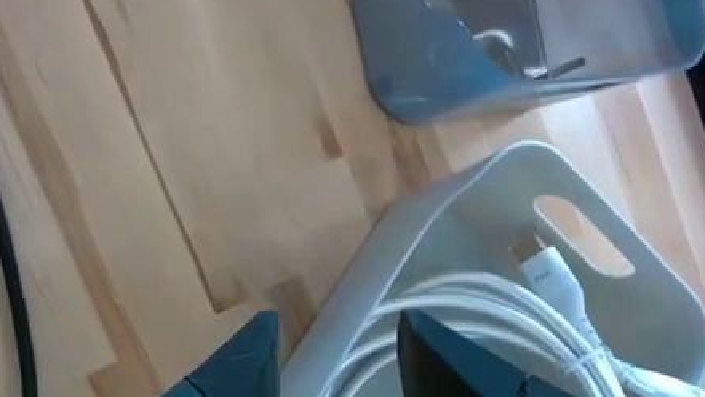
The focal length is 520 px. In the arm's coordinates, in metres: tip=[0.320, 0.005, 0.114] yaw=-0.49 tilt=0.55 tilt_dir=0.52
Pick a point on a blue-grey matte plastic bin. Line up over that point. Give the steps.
Blue-grey matte plastic bin: pixel (525, 29)
Where the gripper would land: (236, 319)
Error right in the picture ≈ 0.167 m
Error up in the picture ≈ 0.165 m
Picture right, in the arm's axes = (cos(yaw), sin(yaw)) = (cos(-0.49), sin(-0.49)) = (0.882, -0.471)
Picture up, in the arm's axes = (-sin(yaw), cos(yaw)) = (0.471, 0.882)
Move = error right × picture right + error up × picture up = 0.167 × (0.882, -0.471) + 0.165 × (0.471, 0.882) = (0.225, 0.067) m
Goal = tip + move = (0.320, 0.005) + (0.225, 0.067) = (0.545, 0.072) m
Distance to move = √(0.225² + 0.067²) = 0.235 m
Lined up already (within 0.02 m)? 0.235 ≥ 0.02, so no
